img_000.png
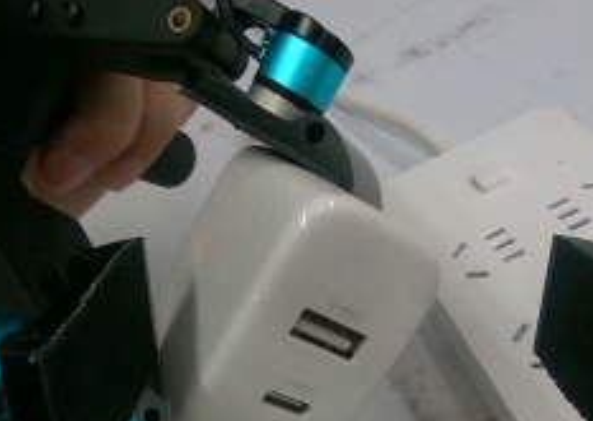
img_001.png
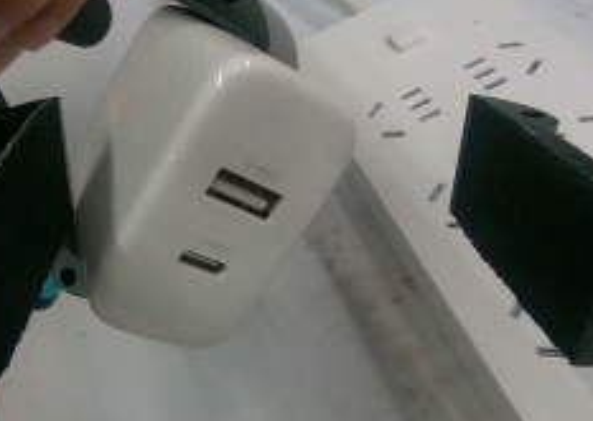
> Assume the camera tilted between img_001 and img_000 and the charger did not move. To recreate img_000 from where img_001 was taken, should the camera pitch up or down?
up
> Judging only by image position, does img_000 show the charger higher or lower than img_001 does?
lower
